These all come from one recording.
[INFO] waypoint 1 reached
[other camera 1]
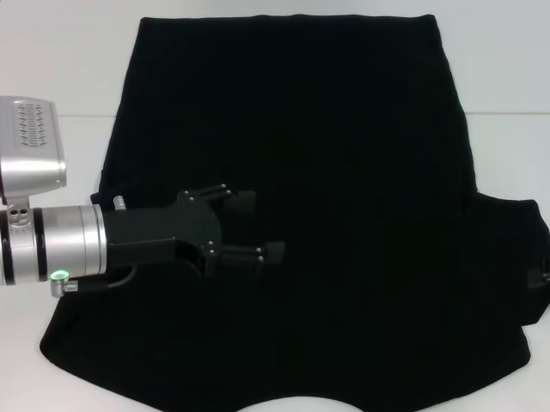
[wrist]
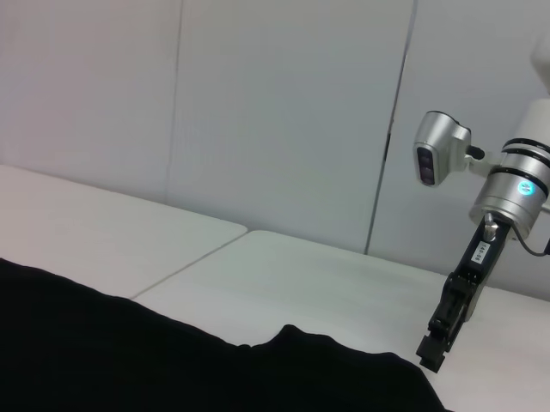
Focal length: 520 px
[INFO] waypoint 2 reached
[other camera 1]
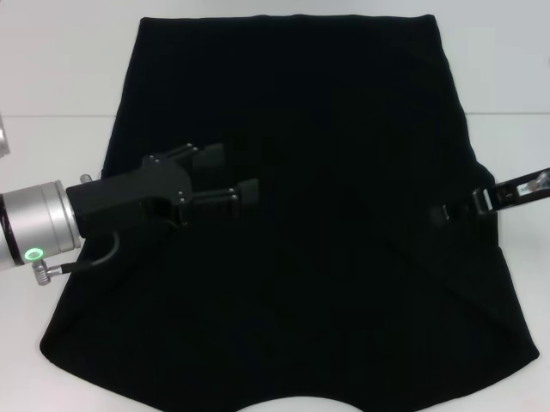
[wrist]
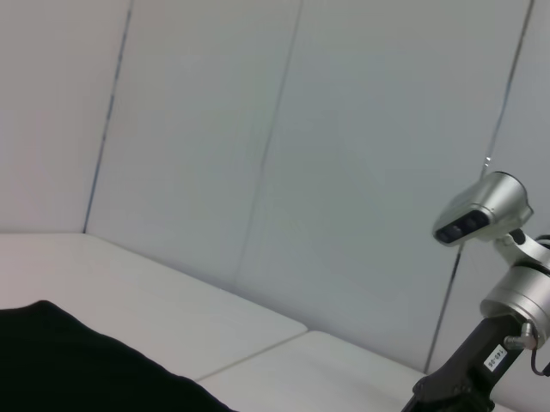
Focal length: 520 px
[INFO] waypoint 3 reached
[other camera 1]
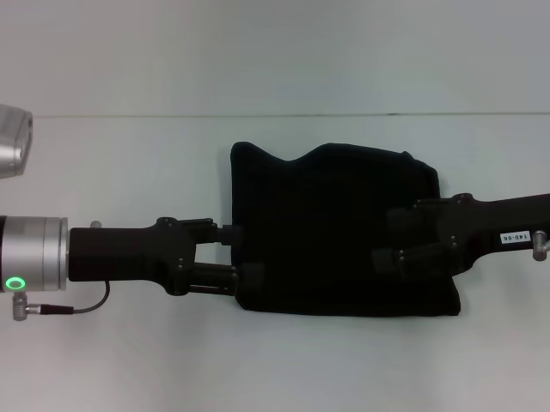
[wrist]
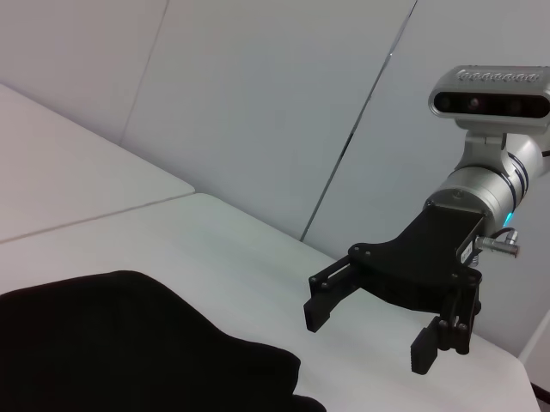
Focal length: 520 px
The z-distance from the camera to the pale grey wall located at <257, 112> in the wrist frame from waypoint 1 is 89 centimeters.
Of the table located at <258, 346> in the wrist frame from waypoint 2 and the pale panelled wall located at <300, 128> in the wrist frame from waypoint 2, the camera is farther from the pale panelled wall.
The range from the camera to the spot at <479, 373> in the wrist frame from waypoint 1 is 53 centimeters.
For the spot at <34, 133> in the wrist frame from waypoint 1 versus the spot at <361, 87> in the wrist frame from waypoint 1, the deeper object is the spot at <34, 133> in the wrist frame from waypoint 1.
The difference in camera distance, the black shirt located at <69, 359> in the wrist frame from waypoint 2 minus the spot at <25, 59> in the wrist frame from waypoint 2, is -42 centimeters.
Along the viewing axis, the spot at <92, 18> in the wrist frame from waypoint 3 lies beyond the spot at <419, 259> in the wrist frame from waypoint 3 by 58 centimeters.
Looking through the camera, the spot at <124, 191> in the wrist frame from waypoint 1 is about 101 centimeters away.
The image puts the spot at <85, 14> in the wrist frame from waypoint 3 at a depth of 95 centimeters.
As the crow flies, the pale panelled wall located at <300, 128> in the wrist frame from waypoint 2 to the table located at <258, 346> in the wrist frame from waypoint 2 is 41 centimeters.
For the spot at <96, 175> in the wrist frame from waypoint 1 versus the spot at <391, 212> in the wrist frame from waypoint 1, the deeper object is the spot at <96, 175> in the wrist frame from waypoint 1.
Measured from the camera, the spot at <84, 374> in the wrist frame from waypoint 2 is 55 centimeters away.
